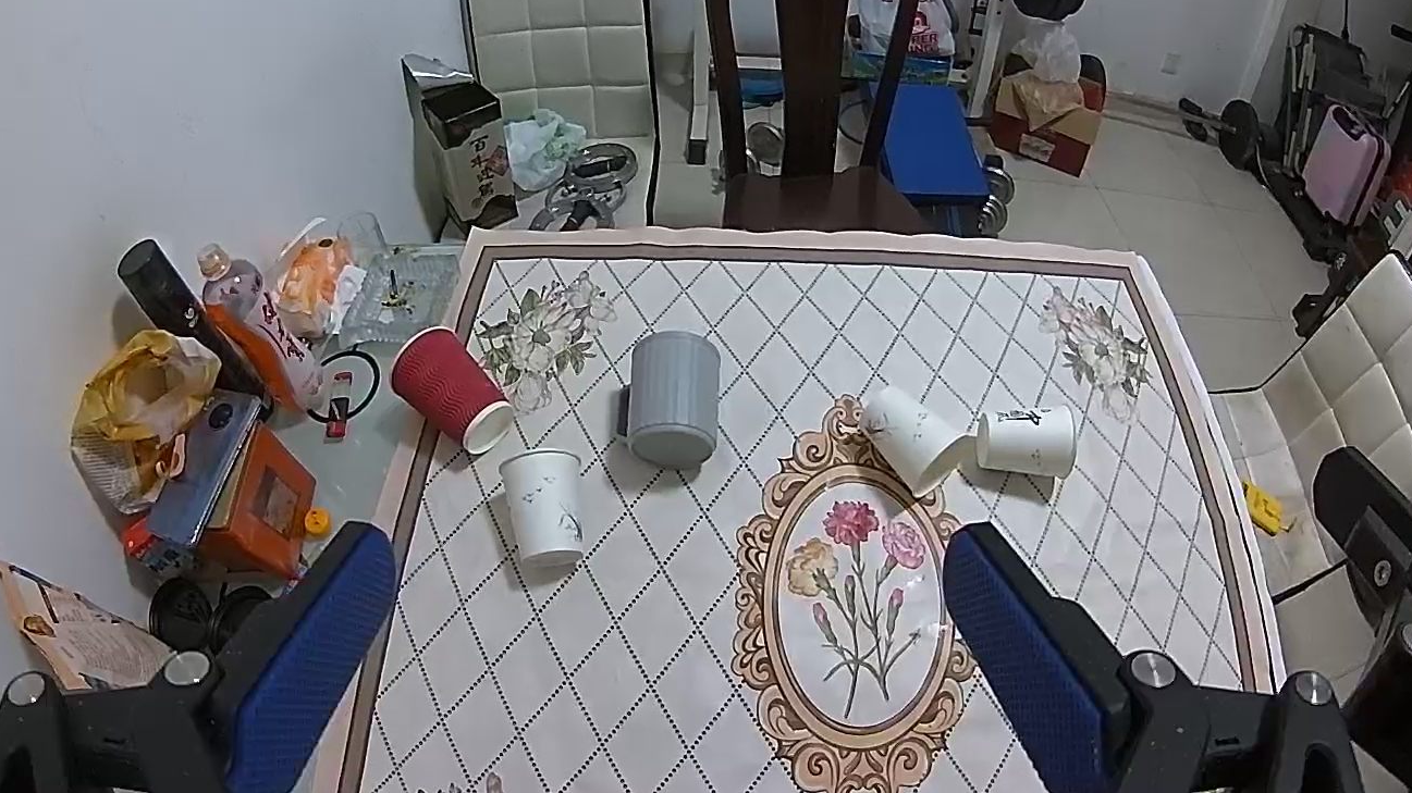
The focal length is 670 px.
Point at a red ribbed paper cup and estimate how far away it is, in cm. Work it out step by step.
Pixel: (449, 385)
Edges: (405, 346), (504, 432)
Apparent size = √((504 - 405)² + (432 - 346)²) = 131 px
True size ≈ 12.8 cm
Depth = focal length × true size / apparent size = 670 × 12.8 / 131 = 65.5 cm
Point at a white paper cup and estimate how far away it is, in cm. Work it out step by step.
Pixel: (541, 505)
Edges: (539, 449), (543, 567)
Apparent size = √((543 - 539)² + (567 - 449)²) = 118 px
True size ≈ 10.0 cm
Depth = focal length × true size / apparent size = 670 × 10.0 / 118 = 56.8 cm
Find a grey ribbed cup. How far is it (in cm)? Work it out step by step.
Pixel: (674, 396)
Edges: (663, 472), (676, 330)
Apparent size = √((676 - 663)² + (472 - 330)²) = 143 px
True size ≈ 13.1 cm
Depth = focal length × true size / apparent size = 670 × 13.1 / 143 = 61.4 cm
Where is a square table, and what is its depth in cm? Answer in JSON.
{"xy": [770, 791], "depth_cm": 42.1}
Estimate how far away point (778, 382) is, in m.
0.670
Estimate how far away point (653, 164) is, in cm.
142.2
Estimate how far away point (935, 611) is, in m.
0.505
